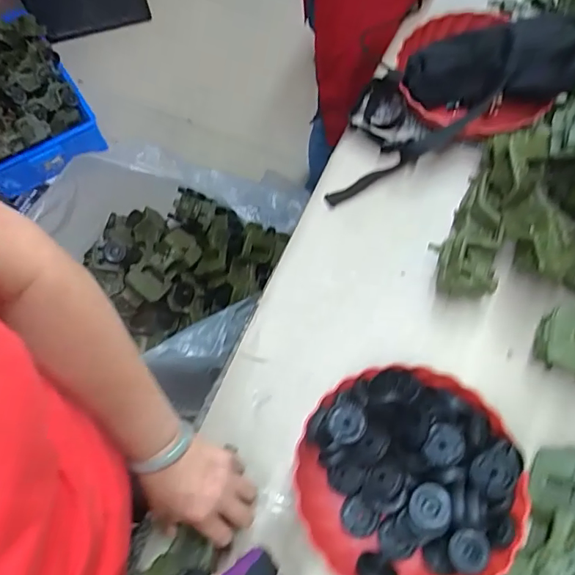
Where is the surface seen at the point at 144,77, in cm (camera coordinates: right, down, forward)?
(-60.4, -88.7, 200.2)

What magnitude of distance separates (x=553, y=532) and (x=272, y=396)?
0.331 metres

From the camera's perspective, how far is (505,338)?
0.603 m

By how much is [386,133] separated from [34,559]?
682 mm

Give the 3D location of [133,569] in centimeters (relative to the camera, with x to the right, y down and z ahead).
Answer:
(-16.4, 30.0, 48.4)

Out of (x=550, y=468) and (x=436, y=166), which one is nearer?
(x=550, y=468)

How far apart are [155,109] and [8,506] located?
190.3cm

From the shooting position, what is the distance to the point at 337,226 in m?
0.681

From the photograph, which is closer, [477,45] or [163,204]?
[477,45]

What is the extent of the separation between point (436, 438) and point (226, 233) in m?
0.716

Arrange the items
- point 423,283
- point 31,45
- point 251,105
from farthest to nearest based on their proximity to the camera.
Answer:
point 251,105
point 31,45
point 423,283

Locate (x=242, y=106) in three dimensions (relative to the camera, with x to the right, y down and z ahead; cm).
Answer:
(-19.5, -78.0, 204.1)

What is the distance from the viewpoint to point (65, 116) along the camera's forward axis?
1.574 m

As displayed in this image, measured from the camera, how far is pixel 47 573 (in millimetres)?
227

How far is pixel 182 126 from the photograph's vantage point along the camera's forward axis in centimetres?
179.7

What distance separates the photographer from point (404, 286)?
2.108 ft

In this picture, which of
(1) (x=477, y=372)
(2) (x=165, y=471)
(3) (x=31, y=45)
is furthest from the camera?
(3) (x=31, y=45)

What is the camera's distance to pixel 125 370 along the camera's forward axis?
0.377 m

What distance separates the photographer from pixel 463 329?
1.992 feet

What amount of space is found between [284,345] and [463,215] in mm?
299

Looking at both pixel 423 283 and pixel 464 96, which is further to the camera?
pixel 464 96

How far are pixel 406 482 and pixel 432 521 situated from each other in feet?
0.145

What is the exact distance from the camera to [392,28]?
2.514ft
